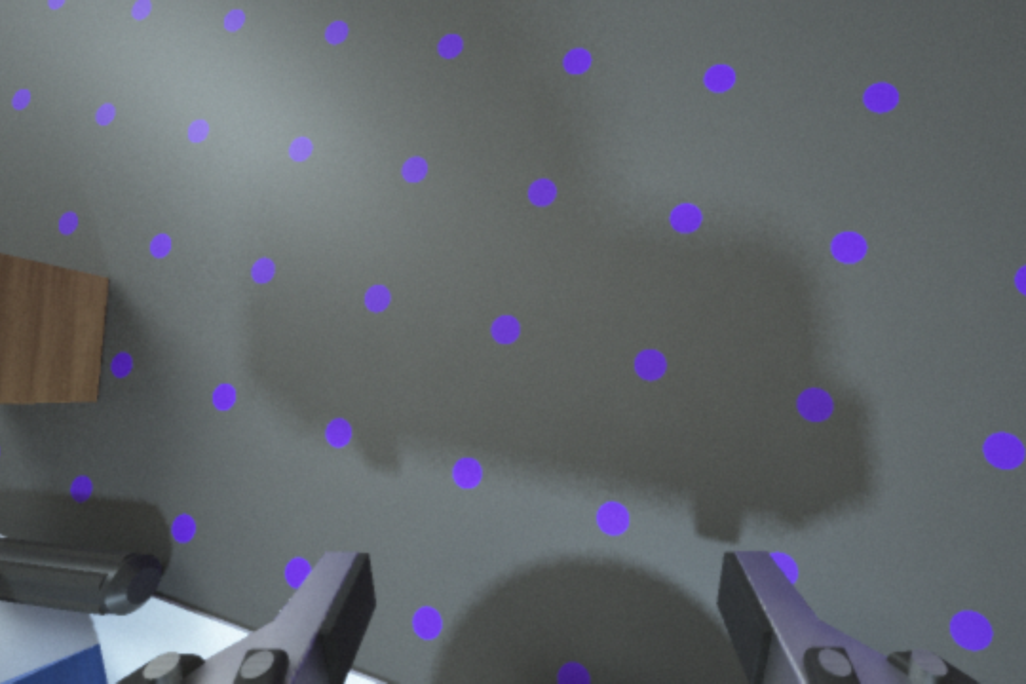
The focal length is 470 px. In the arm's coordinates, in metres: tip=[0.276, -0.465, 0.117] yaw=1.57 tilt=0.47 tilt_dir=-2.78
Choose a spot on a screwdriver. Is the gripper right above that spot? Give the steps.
Screwdriver: at (48, 574)
Spot straight below the gripper: (561, 547)
Gap right in the picture ≈ -0.143 m
Gap up in the picture ≈ -0.009 m
Picture right, in the arm's axes = (cos(yaw), sin(yaw)) = (cos(1.57), sin(1.57)) = (0.001, 1.000)
Picture up, in the arm's axes = (-sin(yaw), cos(yaw)) = (-1.000, 0.001)
Move = gap right × picture right + gap up × picture up = -0.143 × (0.001, 1.000) + (-0.009) × (-1.000, 0.001) = (0.009, -0.143) m
Goal = tip + move = (0.276, -0.465) + (0.009, -0.143) = (0.285, -0.608) m
Distance to move = √(0.009² + (-0.143)²) = 0.143 m
Lined up (within 0.02 m)? 0.143 ≥ 0.02, so no
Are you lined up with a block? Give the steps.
Block: at (18, 329)
Spot straight below the gripper: (561, 547)
Gap right in the picture ≈ -0.156 m
Gap up in the picture ≈ 0.060 m
Picture right, in the arm's axes = (cos(yaw), sin(yaw)) = (cos(1.57), sin(1.57)) = (0.001, 1.000)
Picture up, in the arm's axes = (-sin(yaw), cos(yaw)) = (-1.000, 0.001)
Move = gap right × picture right + gap up × picture up = -0.156 × (0.001, 1.000) + 0.060 × (-1.000, 0.001) = (-0.060, -0.156) m
Goal = tip + move = (0.276, -0.465) + (-0.060, -0.156) = (0.216, -0.621) m
Distance to move = √((-0.060)² + (-0.156)²) = 0.167 m
Lined up (within 0.02 m)? 0.167 ≥ 0.02, so no
